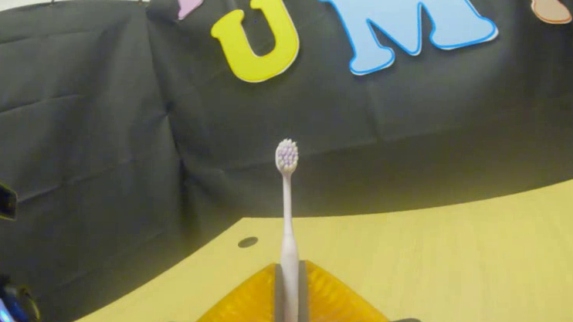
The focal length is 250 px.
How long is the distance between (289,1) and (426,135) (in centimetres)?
53.7

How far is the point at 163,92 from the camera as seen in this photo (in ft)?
3.23

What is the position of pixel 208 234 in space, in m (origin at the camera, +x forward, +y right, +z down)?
(1.014, -0.346, 0.366)

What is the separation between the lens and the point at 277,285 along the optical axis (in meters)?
0.11

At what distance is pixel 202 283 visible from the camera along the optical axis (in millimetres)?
392

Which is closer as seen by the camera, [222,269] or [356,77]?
[222,269]

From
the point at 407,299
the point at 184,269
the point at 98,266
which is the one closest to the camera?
the point at 407,299

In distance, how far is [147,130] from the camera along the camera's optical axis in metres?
0.95

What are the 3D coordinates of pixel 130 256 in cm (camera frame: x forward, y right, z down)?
(81.4, -65.3, 45.2)

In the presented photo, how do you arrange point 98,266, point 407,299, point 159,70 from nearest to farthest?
point 407,299, point 98,266, point 159,70

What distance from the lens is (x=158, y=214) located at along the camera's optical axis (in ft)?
3.02

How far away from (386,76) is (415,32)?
13.6cm

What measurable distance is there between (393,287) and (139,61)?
138.2cm

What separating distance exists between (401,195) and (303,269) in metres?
0.49

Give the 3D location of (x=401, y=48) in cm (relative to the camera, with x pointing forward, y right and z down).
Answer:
(44.5, 24.7, -27.7)

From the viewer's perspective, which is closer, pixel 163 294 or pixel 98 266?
pixel 163 294

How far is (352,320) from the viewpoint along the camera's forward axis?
0.07 m

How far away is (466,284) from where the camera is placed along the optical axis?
8.04 inches

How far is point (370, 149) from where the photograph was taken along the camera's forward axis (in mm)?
563

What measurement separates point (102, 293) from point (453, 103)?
1397mm

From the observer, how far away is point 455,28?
34.8 centimetres

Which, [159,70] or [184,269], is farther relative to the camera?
[159,70]

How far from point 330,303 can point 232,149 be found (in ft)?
2.53
